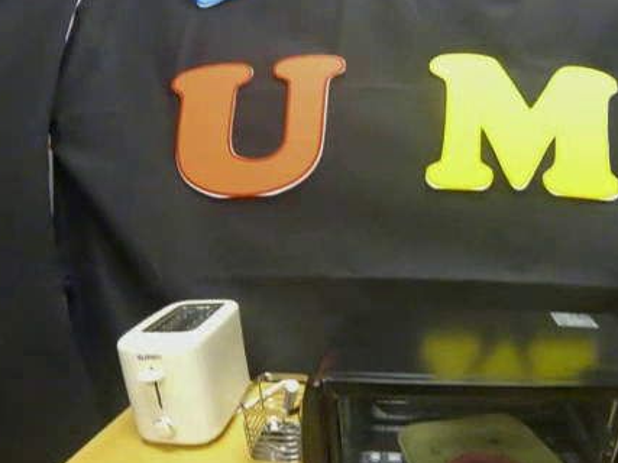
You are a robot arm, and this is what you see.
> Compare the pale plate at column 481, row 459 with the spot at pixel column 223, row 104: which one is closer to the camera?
The pale plate at column 481, row 459, I think.
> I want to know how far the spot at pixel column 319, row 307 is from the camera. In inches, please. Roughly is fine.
About 30 in from the camera.
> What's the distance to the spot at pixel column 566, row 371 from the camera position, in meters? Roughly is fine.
Close to 0.29 m.
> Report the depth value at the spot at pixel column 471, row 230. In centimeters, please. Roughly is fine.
About 72 cm from the camera.
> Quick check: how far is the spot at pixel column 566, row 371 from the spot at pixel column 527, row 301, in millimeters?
It's about 437 mm.
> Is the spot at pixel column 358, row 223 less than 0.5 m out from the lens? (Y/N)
N
